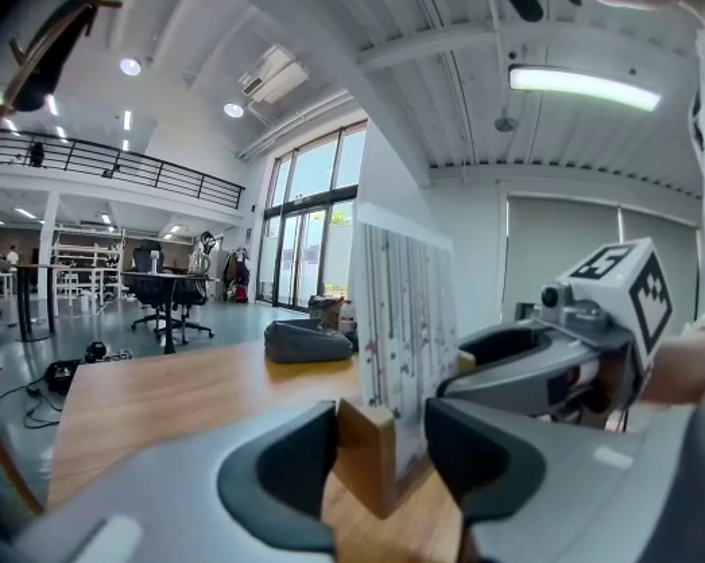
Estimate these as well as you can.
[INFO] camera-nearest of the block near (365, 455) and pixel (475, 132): The block near (365, 455)
